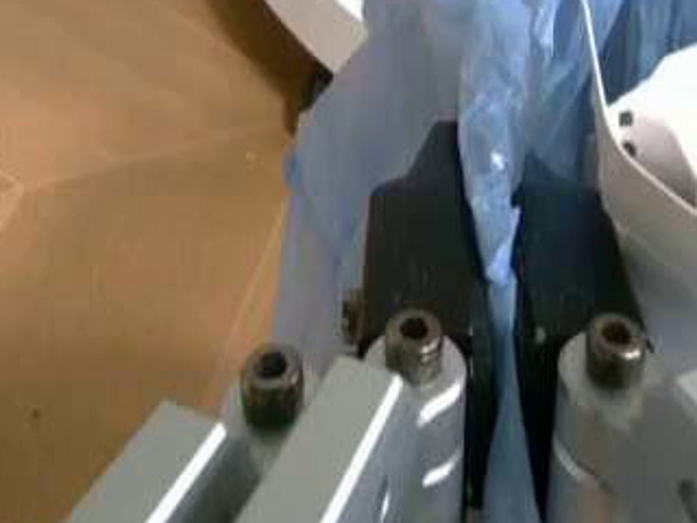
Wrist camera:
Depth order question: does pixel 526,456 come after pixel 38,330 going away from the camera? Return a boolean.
False
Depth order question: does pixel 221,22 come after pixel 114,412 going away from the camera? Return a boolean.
True
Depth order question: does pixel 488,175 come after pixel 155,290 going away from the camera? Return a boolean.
False
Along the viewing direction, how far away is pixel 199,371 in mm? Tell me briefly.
Close to 441 millimetres.
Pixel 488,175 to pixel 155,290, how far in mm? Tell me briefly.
Approximately 373 millimetres.
